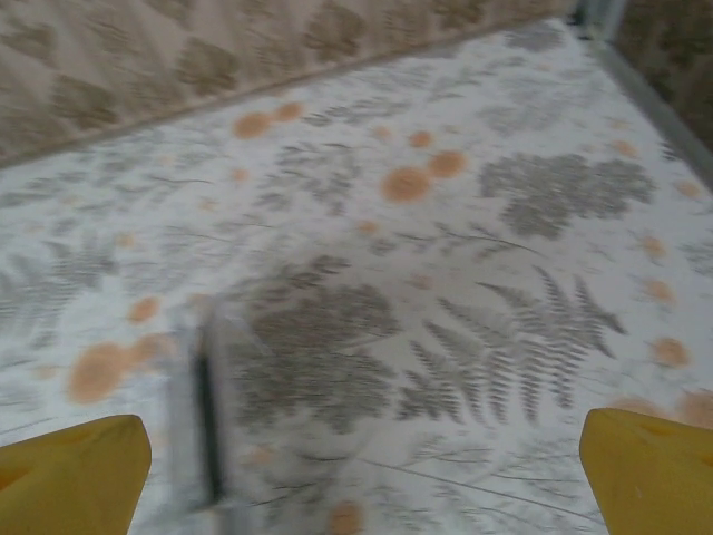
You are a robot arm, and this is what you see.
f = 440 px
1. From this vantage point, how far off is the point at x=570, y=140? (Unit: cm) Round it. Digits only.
36
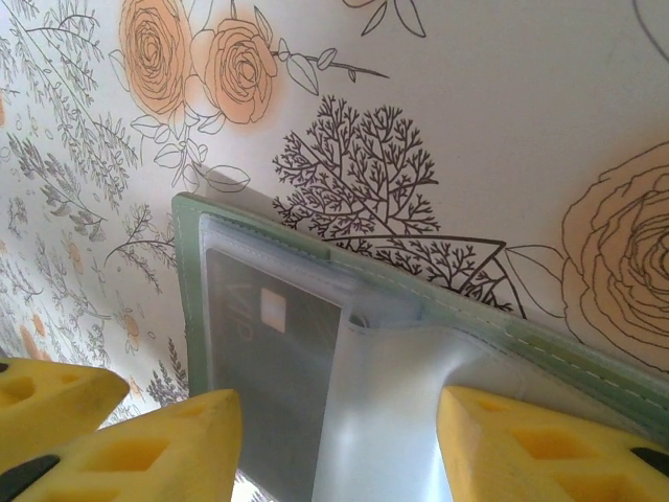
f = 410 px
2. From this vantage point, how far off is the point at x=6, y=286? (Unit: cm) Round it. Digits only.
34
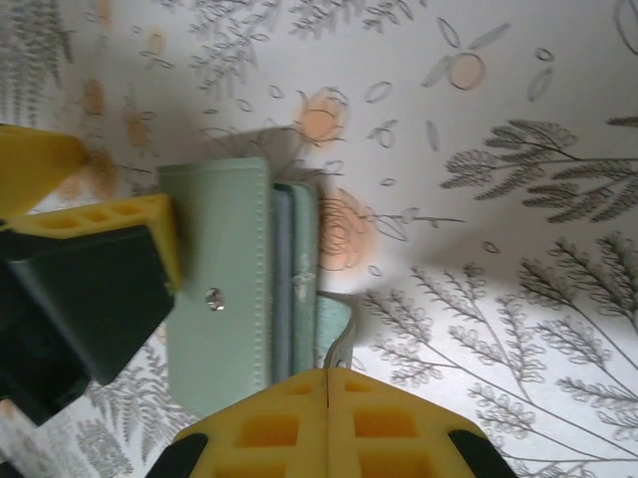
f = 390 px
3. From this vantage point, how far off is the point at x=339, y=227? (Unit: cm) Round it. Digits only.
14
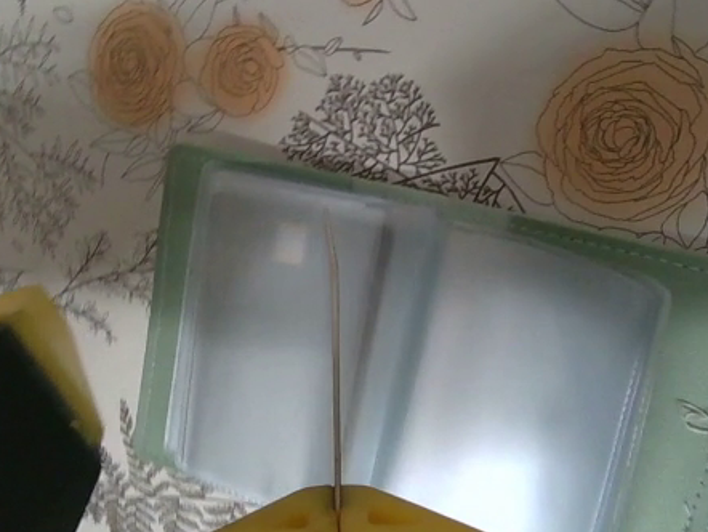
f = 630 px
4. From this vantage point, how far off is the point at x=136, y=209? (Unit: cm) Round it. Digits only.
20
